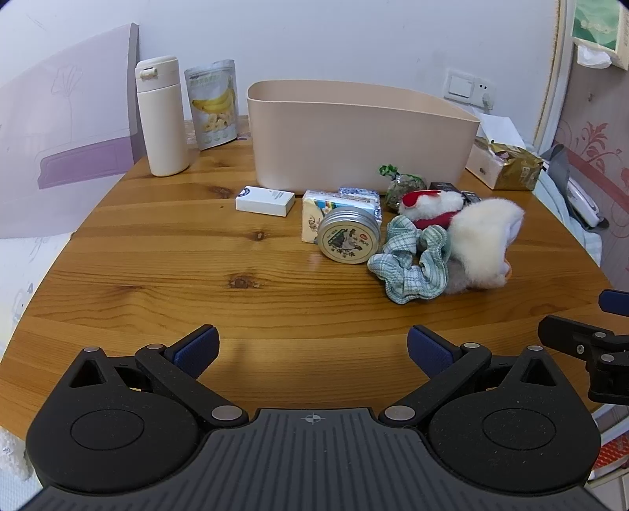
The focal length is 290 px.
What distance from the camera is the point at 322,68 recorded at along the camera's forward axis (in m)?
0.593

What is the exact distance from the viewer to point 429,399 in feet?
0.213

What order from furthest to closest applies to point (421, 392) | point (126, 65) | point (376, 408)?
point (126, 65) → point (376, 408) → point (421, 392)

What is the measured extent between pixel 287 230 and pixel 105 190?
617 millimetres

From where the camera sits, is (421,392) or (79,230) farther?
(79,230)

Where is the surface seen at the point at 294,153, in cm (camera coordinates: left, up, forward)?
(2.1, 11.1, 29.9)

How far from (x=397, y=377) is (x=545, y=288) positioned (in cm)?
21.6

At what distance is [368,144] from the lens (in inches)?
11.61

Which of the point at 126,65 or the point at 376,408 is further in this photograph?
the point at 126,65

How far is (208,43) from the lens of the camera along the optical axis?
51.8 centimetres

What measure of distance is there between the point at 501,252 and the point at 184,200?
351 millimetres

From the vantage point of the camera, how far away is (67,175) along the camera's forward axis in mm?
560

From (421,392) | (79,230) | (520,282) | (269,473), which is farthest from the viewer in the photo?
(79,230)

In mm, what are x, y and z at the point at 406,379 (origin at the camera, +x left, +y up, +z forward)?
(-63, -82, 181)

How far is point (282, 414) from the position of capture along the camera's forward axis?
61 millimetres

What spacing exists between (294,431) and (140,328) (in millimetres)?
195

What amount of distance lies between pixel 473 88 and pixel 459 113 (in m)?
0.435

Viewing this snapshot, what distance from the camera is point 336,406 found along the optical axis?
16.6 centimetres

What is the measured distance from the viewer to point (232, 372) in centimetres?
18.0

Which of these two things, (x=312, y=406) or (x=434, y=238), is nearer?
(x=312, y=406)

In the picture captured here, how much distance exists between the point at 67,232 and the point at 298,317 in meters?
0.849

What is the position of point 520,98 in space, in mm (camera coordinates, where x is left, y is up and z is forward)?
(-630, 490, 630)

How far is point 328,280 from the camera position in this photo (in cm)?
24.9
